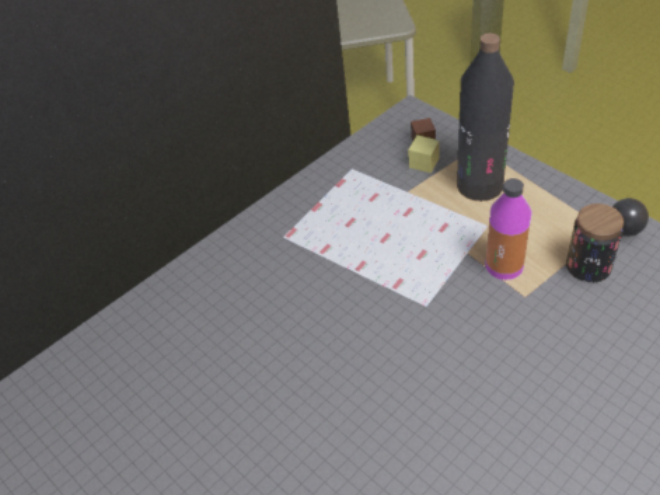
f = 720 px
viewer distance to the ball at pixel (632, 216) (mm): 1159
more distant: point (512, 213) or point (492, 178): point (492, 178)
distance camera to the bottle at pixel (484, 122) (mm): 1167
